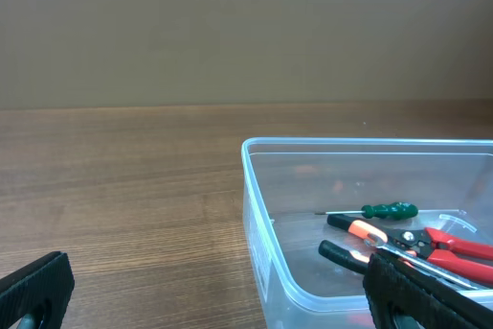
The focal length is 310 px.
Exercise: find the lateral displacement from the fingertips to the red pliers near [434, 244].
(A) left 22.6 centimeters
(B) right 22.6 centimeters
B
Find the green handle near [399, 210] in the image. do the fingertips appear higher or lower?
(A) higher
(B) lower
B
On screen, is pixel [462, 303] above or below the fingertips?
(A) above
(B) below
B
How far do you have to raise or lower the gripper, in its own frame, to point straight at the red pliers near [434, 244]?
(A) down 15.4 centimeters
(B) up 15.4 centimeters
A
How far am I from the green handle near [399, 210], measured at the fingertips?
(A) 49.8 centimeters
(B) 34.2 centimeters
B
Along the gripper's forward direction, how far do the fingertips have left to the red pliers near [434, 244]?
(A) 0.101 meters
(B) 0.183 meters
B
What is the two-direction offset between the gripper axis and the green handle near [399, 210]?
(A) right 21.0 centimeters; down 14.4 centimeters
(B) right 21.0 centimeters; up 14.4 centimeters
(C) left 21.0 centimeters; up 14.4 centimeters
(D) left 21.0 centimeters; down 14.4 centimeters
A
